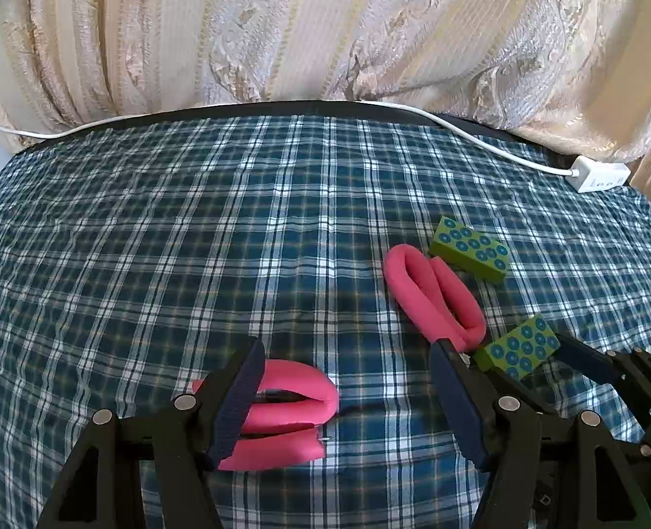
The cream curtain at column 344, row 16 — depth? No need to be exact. Somewhere near 250 millimetres.
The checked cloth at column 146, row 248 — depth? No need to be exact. Somewhere near 201 millimetres.
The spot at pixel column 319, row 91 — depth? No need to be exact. Somewhere near 336 millimetres.
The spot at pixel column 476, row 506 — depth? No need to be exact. Somewhere near 108 millimetres.
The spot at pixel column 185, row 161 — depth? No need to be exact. Somewhere near 266 millimetres.
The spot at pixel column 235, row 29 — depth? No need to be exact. Somewhere near 258 millimetres.
